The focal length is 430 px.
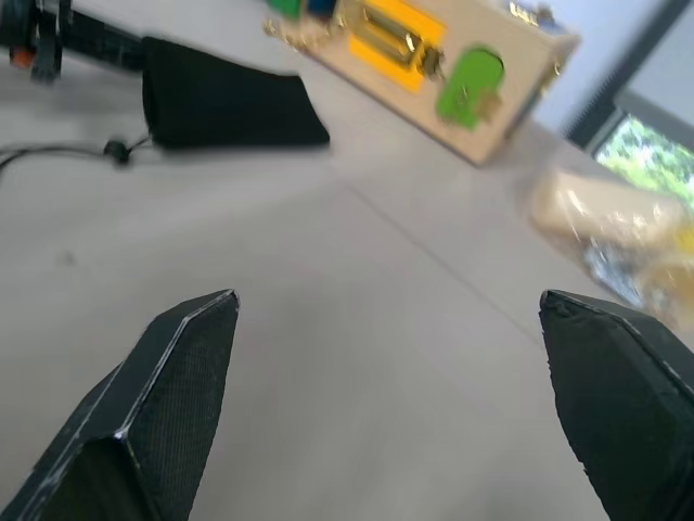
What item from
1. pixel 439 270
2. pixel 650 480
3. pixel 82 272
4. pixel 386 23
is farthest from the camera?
pixel 386 23

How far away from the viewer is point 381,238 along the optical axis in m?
0.314

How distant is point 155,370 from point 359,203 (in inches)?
11.11

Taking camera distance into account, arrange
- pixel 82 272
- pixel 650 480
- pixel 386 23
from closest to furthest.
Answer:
pixel 650 480 < pixel 82 272 < pixel 386 23

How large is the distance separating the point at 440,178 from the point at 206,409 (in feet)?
1.183

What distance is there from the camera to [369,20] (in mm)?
433

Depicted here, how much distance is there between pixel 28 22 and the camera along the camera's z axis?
0.259 metres

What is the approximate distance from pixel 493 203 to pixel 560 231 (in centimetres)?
6.2

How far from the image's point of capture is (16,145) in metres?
0.258

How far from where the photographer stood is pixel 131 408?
58 millimetres

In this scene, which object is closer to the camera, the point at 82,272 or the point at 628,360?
the point at 628,360

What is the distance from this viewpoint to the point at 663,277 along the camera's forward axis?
36.4 centimetres

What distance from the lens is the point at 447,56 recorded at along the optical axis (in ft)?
1.321

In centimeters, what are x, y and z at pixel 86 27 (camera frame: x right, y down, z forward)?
(-17.0, -15.6, 28.4)

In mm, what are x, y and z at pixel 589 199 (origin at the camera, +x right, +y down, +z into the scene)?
(211, -53, 361)

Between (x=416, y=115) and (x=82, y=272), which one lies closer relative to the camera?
(x=82, y=272)

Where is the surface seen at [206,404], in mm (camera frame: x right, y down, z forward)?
(-25, 27, 80)

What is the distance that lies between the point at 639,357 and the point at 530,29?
14.99 inches

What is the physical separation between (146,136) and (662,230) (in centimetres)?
41.1

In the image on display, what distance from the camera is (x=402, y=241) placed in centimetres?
31.9

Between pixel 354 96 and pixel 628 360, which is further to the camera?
pixel 354 96

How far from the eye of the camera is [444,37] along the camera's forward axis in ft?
1.301

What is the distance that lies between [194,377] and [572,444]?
7.3 cm
